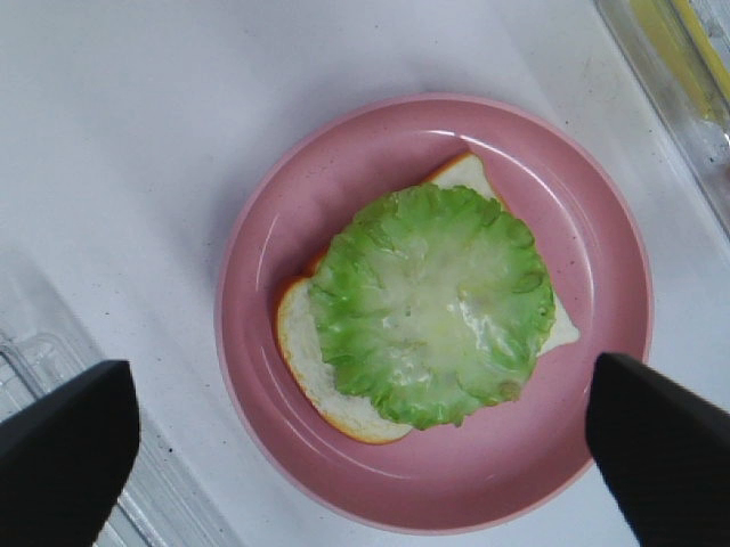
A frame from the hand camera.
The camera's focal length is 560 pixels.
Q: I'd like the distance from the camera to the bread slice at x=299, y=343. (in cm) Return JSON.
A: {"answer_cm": 26}
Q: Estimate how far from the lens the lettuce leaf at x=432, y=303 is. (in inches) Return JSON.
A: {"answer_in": 10}
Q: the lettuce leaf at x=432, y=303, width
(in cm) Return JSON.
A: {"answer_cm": 11}
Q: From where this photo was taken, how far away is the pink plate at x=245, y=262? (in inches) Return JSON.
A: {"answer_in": 11}
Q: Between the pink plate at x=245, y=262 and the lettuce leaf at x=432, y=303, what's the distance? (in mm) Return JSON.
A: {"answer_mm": 92}
